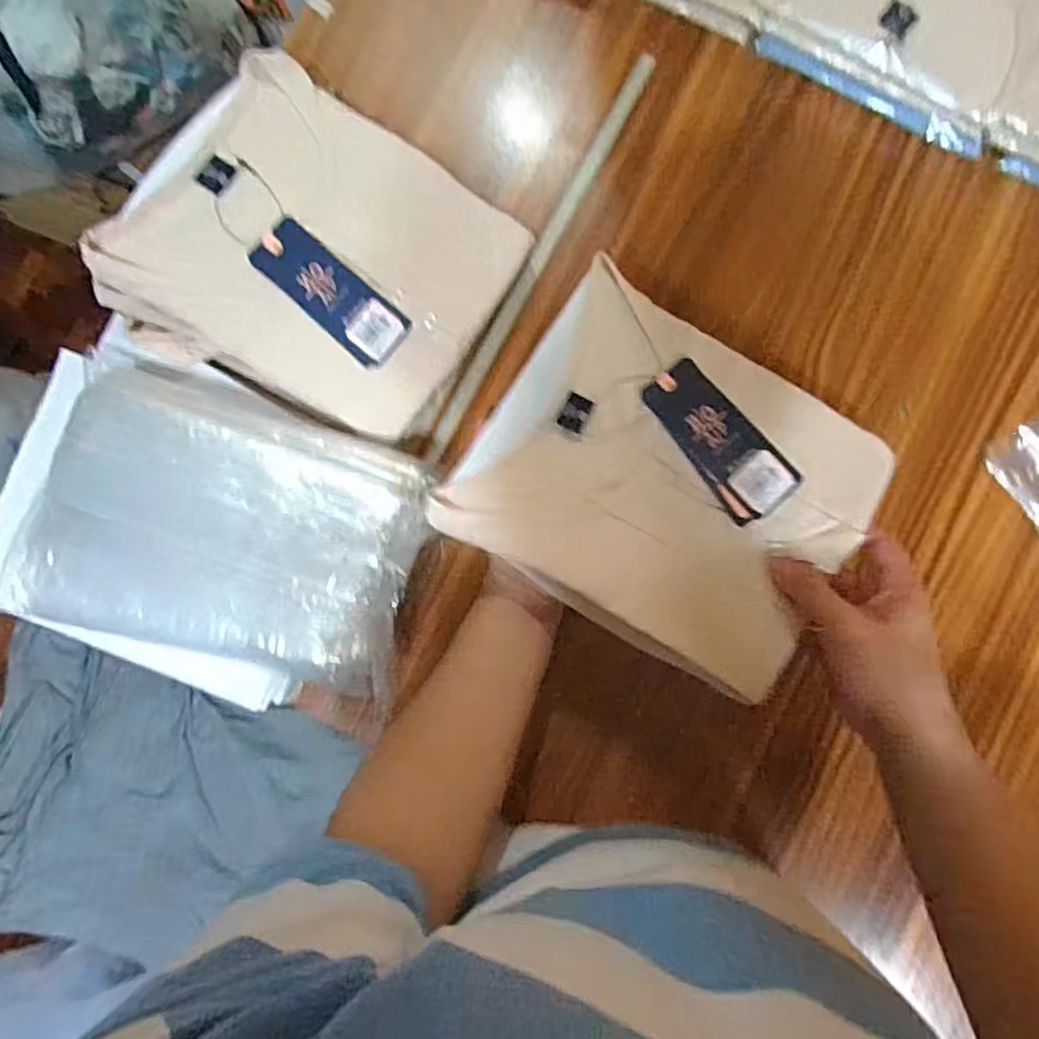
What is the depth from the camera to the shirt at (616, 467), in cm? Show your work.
Opposite edges: (475, 438), (794, 654)
Physical size across the line of sight ≈ 26.5 cm
Size in the image = √((794 - 475)² + (654 - 438)²) = 385 px
Focal length ≈ 660 px
Depth = focal length · physical size / size in the image = 660 · 26.5 / 385 = 45.4 cm
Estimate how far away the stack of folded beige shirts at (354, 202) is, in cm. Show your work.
Opposite edges: (146, 179), (441, 390)
Physical size across the line of sight ≈ 28.4 cm
Size in the image = √((441 - 146)² + (390 - 179)²) = 363 px
Depth = focal length · physical size / size in the image = 660 · 28.4 / 363 = 51.6 cm
